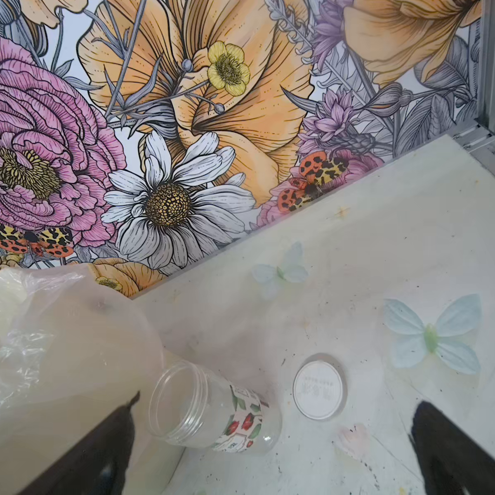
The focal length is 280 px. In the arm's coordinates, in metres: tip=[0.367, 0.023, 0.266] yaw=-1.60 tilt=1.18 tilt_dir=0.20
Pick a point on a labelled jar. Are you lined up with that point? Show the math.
Labelled jar: at (212, 411)
Where the gripper would land, going straight down: (397, 465)
Offset right in the picture ≈ -0.127 m
Offset up in the picture ≈ 0.031 m
Picture right, in the arm's axes = (cos(yaw), sin(yaw)) = (cos(-1.60), sin(-1.60)) = (-0.029, -1.000)
Picture up, in the arm's axes = (-sin(yaw), cos(yaw)) = (1.000, -0.029)
Move = offset right · picture right + offset up · picture up = -0.127 · (-0.029, -1.000) + 0.031 · (1.000, -0.029) = (0.035, 0.126) m
Goal = tip + move = (0.367, 0.023) + (0.035, 0.126) = (0.402, 0.149) m
Distance to move = √(0.035² + 0.126²) = 0.131 m
Lined up (within 0.02 m)? 0.131 ≥ 0.02, so no
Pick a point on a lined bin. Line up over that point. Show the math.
Lined bin: at (24, 352)
Where the gripper would land, going straight down: (397, 465)
Offset right in the picture ≈ -0.219 m
Offset up in the picture ≈ 0.058 m
Picture right, in the arm's axes = (cos(yaw), sin(yaw)) = (cos(-1.60), sin(-1.60)) = (-0.029, -1.000)
Picture up, in the arm's axes = (-sin(yaw), cos(yaw)) = (1.000, -0.029)
Move = offset right · picture right + offset up · picture up = -0.219 · (-0.029, -1.000) + 0.058 · (1.000, -0.029) = (0.064, 0.217) m
Goal = tip + move = (0.367, 0.023) + (0.064, 0.217) = (0.431, 0.240) m
Distance to move = √(0.064² + 0.217²) = 0.226 m
Already lined up (within 0.02 m)? 0.226 ≥ 0.02, so no
